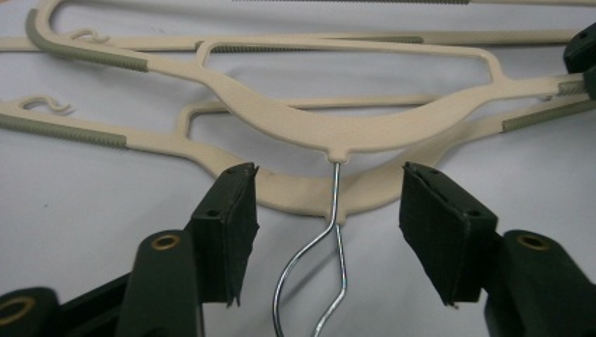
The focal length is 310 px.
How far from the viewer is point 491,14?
231 millimetres

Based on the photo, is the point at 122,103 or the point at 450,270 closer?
the point at 450,270

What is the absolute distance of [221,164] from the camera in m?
0.150

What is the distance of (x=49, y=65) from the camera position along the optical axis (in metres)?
0.186

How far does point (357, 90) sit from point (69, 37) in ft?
0.619

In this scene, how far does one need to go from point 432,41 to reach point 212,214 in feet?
0.664

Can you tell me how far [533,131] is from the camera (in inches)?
6.80

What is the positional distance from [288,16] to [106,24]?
0.416 feet

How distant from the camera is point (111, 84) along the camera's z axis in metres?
0.179

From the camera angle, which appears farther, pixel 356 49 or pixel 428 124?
pixel 356 49

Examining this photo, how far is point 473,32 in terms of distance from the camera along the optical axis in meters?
0.215

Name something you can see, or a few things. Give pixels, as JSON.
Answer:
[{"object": "wire hook", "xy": [335, 197]}]

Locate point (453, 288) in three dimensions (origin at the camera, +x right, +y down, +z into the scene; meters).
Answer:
(0.037, 0.029, 0.073)

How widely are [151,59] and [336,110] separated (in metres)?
0.110

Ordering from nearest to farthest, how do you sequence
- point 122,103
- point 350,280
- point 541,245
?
point 541,245 < point 350,280 < point 122,103

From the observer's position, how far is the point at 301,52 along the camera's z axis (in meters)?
0.200

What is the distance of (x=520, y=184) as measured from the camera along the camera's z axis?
0.505ft

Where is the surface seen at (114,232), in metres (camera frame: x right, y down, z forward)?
(-0.081, 0.028, 0.134)
